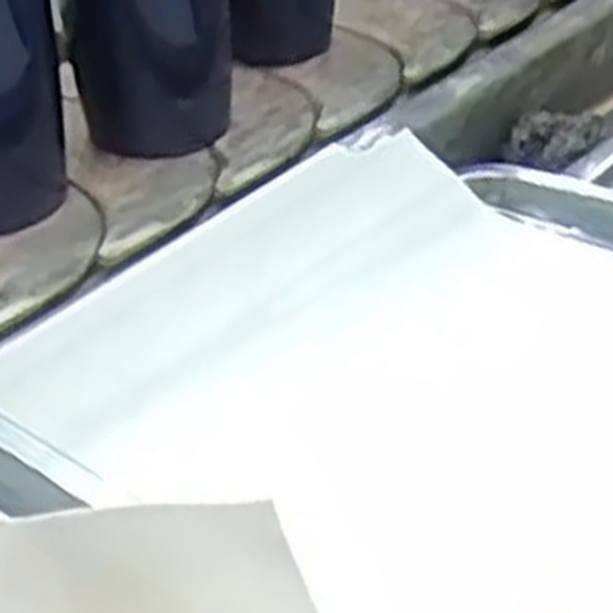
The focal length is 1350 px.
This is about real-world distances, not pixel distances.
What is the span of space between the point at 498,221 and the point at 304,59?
0.660 ft

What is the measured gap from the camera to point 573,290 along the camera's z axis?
651 mm

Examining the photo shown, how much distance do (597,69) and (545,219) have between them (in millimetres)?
220

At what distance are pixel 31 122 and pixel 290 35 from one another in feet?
0.71

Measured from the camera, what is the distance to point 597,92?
33.81 inches

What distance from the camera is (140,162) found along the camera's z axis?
69.6 cm

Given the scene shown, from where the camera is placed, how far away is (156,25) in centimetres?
69.5

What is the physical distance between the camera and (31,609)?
0.28m

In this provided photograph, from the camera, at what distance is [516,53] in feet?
2.49

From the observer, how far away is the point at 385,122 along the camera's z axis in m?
0.71

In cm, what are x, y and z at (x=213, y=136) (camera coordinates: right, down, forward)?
(-4.9, -9.0, 72.6)

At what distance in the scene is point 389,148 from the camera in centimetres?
68.3

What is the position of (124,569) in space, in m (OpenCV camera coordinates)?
(-0.039, 0.056, 0.295)

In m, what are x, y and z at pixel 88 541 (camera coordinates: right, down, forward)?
(-0.045, 0.049, 0.286)

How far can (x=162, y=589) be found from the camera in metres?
0.31

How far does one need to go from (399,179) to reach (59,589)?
42.6 cm
